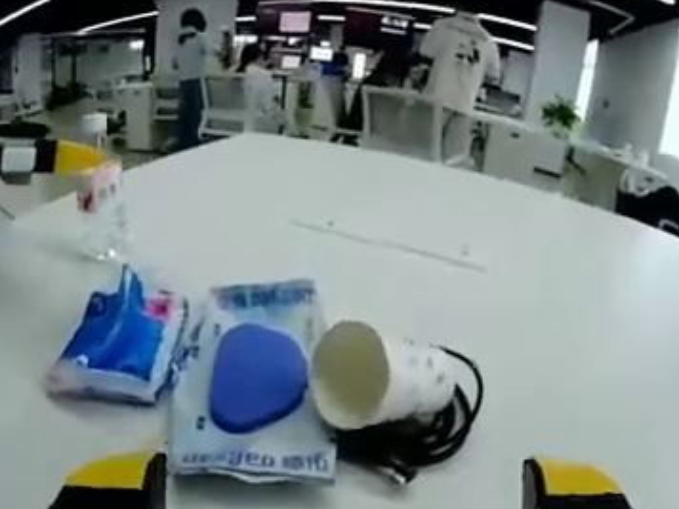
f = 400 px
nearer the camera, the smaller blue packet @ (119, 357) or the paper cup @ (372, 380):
the paper cup
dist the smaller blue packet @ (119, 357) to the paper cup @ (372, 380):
20 cm
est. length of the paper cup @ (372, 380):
10 cm
